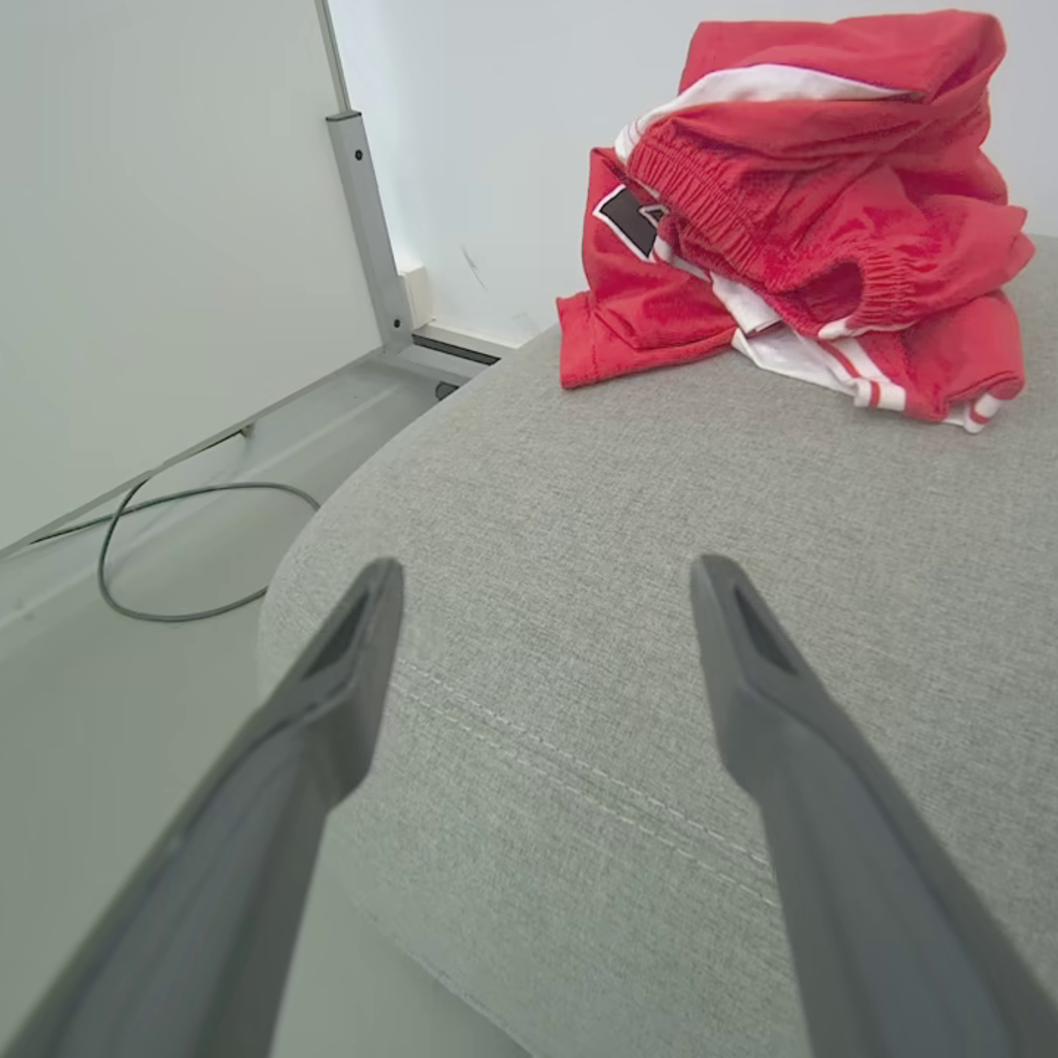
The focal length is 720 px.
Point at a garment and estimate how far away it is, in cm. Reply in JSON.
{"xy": [804, 185], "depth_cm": 31.0}
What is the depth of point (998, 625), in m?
0.218
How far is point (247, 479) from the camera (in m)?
0.963
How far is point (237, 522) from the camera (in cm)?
89.3
